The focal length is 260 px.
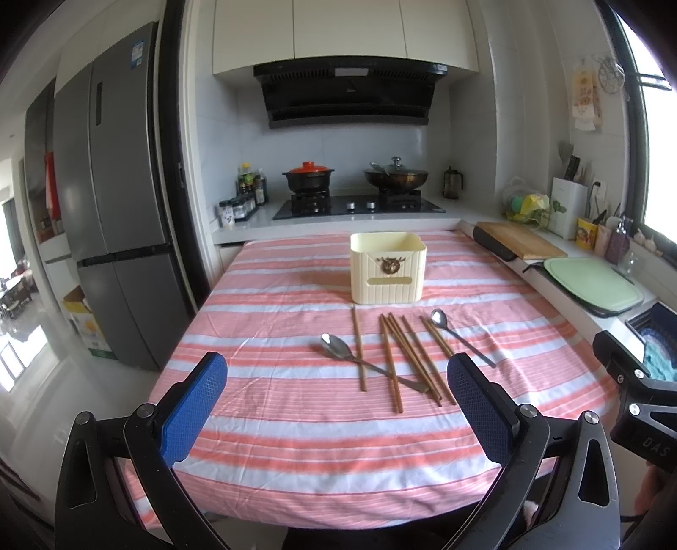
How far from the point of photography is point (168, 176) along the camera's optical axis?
766mm

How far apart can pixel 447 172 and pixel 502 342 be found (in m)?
1.187

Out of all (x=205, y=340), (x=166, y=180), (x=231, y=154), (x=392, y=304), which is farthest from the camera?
(x=231, y=154)

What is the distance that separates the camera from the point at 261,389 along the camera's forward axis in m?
0.367

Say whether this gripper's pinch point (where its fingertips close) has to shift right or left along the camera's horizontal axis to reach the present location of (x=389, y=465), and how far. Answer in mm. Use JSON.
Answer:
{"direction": "right", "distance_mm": 63}

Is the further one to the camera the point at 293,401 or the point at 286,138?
the point at 286,138

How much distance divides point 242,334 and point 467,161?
134.1cm

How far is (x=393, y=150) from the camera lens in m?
1.339

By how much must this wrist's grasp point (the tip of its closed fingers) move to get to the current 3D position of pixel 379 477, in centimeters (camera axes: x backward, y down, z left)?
(-10.3, 19.2, -4.9)

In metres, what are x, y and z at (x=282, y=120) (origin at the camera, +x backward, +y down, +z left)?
(-1.166, -0.837, 0.285)

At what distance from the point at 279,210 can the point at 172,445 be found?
1.201 m

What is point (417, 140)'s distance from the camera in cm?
130.9

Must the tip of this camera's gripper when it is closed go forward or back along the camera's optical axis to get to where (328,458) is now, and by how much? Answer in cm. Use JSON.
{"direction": "forward", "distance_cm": 13.1}

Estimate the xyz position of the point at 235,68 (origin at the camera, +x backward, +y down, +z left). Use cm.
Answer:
(-79.4, -92.2, 44.0)

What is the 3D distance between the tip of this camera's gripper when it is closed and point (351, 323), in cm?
38.2

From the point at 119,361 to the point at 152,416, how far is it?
1.930 meters

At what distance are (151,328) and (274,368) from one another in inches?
43.15

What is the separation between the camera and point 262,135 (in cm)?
127.1

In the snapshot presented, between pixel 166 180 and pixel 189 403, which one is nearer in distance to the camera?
pixel 189 403

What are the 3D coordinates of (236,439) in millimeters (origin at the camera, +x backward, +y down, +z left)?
(-280, 211, 132)

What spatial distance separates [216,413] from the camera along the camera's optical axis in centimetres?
31.6

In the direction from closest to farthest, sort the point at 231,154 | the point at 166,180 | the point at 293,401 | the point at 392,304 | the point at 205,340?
the point at 293,401, the point at 205,340, the point at 392,304, the point at 166,180, the point at 231,154

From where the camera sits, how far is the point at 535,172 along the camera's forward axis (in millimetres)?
838

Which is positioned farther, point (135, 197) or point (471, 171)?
point (471, 171)

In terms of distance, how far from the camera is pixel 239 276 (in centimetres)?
70.3

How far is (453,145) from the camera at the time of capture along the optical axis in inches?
50.35

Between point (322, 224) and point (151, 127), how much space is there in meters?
0.794
